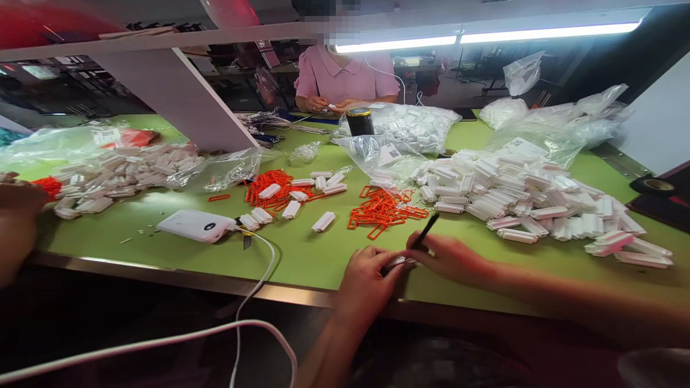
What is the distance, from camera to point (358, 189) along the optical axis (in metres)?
0.465

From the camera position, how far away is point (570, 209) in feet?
0.901

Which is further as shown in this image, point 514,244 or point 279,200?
point 279,200

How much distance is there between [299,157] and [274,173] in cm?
9.2

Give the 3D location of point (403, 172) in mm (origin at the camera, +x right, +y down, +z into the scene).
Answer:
(154, -77, 474)

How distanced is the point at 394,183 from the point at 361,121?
233mm

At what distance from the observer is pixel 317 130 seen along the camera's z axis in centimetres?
77.4

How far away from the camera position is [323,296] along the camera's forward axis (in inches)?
12.42

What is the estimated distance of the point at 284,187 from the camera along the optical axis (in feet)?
1.707

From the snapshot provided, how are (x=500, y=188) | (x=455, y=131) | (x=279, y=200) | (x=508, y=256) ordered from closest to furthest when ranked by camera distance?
(x=508, y=256) < (x=500, y=188) < (x=279, y=200) < (x=455, y=131)

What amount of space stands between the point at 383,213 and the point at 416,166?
21.4 centimetres

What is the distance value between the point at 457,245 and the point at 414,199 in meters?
0.192

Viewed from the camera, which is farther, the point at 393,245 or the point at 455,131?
the point at 455,131

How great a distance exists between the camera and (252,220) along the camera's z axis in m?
0.440

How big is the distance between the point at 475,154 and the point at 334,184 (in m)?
0.366

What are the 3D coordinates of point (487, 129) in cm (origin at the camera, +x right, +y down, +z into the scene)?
(52.7, -32.1, 60.4)

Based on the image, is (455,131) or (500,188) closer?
(500,188)

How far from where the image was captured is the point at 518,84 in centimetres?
51.2

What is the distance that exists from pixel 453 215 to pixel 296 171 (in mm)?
463

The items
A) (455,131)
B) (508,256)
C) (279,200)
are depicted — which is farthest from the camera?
(455,131)

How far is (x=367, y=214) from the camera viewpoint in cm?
39.0

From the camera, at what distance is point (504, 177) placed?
320 mm

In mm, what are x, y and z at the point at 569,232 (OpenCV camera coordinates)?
(377, 86, 250)
